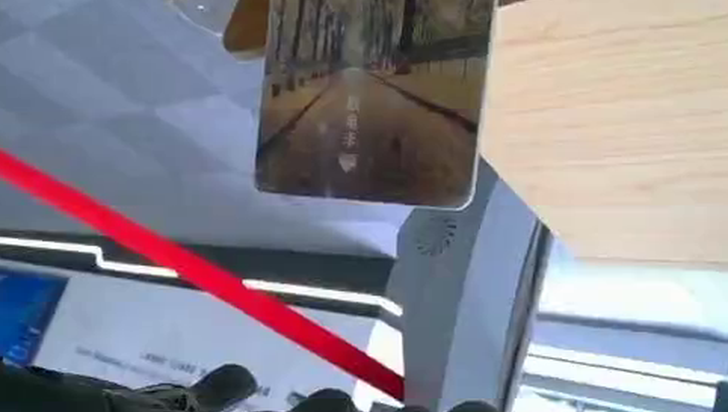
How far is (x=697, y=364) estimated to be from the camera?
3162 millimetres

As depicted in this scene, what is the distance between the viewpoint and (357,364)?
1158 millimetres

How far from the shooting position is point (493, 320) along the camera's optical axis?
135.3 centimetres

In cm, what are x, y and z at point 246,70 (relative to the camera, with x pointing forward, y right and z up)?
(207.3, -37.1, 42.5)

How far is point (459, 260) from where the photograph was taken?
130.8 centimetres

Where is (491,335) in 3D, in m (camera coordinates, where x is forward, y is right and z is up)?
(1.344, 0.260, -0.268)

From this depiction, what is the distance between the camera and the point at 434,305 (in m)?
1.29

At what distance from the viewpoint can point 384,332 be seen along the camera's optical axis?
10.837 ft

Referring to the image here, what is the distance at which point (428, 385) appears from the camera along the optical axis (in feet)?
3.97

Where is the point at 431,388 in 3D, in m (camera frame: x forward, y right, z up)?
(1.205, 0.124, -0.341)

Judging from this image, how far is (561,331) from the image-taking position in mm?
3571

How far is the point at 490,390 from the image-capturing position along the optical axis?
52.58 inches
